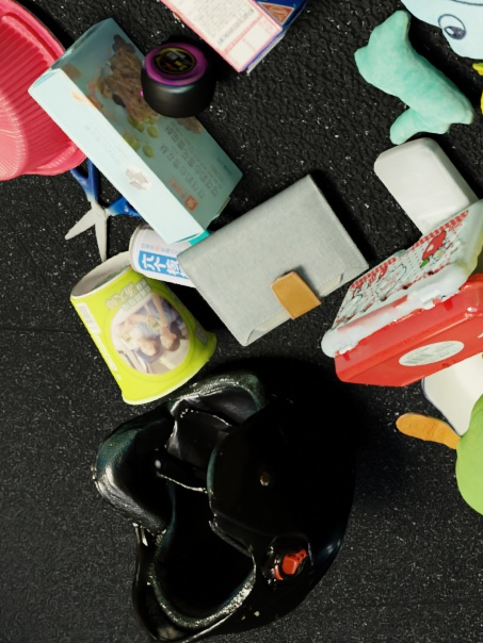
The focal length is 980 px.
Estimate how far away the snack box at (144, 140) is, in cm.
78.3
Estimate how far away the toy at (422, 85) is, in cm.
66.6
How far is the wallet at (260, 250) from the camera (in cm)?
80.6
